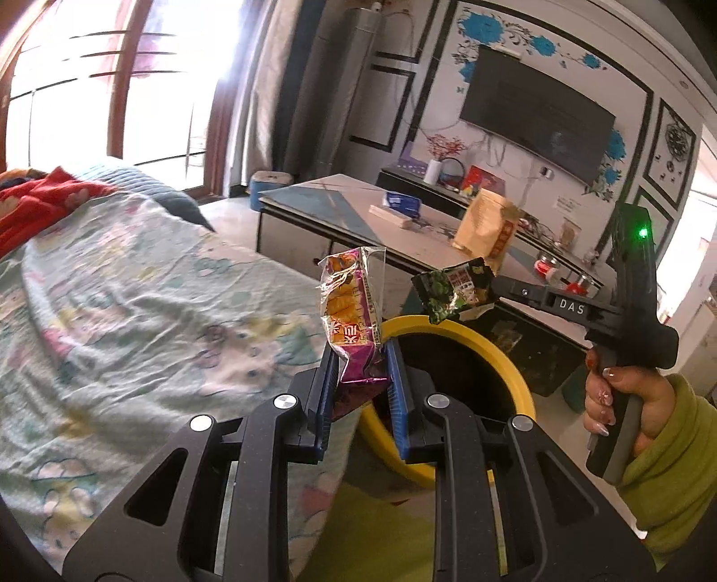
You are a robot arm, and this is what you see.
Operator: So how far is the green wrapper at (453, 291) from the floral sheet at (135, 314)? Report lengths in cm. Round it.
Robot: approx. 31 centimetres
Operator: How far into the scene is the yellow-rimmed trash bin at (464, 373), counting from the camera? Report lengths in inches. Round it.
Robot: approx. 17 inches
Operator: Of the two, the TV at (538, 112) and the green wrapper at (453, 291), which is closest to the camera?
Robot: the green wrapper
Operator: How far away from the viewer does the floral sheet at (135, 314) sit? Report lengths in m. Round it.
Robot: approx. 0.20 metres
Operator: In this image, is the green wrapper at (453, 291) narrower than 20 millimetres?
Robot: no
